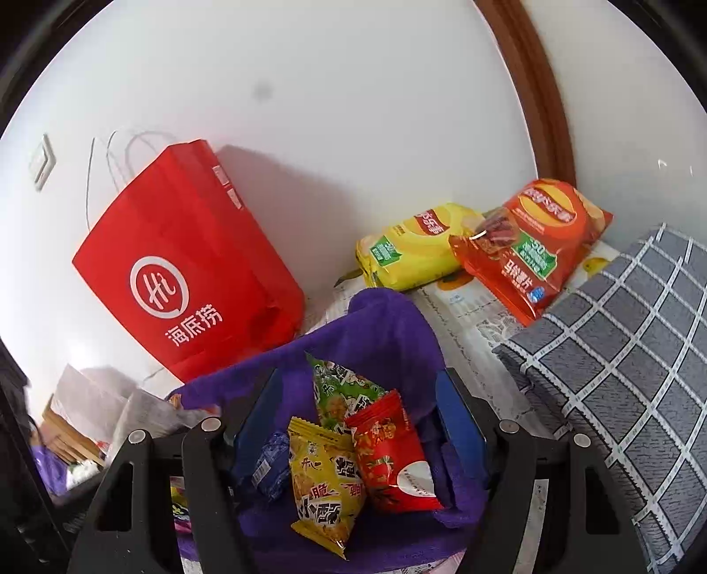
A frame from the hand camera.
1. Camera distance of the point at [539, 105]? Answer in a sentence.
Measured from the camera, the point at [539, 105] is 275 mm away.
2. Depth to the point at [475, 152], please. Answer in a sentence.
From the look of it, the point at [475, 152] is 347 mm from the camera.
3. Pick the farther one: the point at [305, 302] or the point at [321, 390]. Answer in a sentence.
Comparing how far the point at [305, 302] and the point at [321, 390] are from the camera, the farther is the point at [305, 302].
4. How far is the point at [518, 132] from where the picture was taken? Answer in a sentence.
In this image, the depth of the point at [518, 132] is roughly 331 mm.
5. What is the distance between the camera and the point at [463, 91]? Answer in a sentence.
Measured from the camera, the point at [463, 91] is 291 mm away.
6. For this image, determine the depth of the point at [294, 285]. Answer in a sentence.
In this image, the depth of the point at [294, 285] is roughly 392 mm.
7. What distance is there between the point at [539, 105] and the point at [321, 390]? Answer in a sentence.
The straight-line distance between the point at [539, 105] and the point at [321, 390] is 491 mm.
